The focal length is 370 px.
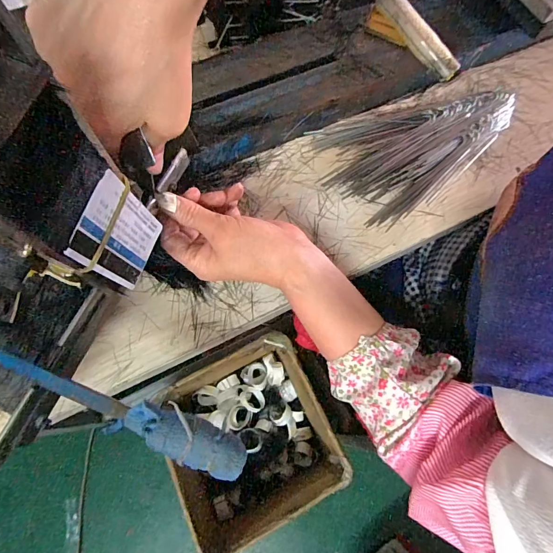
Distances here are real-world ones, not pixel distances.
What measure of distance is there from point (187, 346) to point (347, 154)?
257mm

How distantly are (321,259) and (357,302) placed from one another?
48 mm

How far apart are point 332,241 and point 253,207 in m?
0.086

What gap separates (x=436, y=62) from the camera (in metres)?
0.292

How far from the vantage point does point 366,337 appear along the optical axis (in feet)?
0.982

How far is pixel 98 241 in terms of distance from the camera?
21.9cm

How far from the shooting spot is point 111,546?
0.844 m

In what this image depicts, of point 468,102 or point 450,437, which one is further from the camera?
point 468,102

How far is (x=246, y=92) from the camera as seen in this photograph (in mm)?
370

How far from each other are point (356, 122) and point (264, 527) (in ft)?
2.093

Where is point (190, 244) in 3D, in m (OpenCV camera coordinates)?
(-0.073, -0.027, 0.313)

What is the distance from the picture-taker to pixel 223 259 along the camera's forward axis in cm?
29.7

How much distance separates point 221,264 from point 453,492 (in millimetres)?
221

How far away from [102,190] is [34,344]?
0.421 ft

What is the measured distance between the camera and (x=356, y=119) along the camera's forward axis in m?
0.407

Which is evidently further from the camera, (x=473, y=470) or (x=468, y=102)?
(x=468, y=102)

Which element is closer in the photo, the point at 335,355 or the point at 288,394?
the point at 335,355

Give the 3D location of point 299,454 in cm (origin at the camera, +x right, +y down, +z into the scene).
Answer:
(5.0, 39.8, 85.1)

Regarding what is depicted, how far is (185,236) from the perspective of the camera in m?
0.318

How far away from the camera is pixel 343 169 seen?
397 mm

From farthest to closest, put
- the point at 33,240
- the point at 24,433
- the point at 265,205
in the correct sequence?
the point at 265,205
the point at 24,433
the point at 33,240

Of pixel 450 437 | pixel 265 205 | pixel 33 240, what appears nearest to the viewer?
pixel 33 240

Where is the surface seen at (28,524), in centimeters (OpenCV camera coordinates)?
(-54.3, 54.1, 81.9)
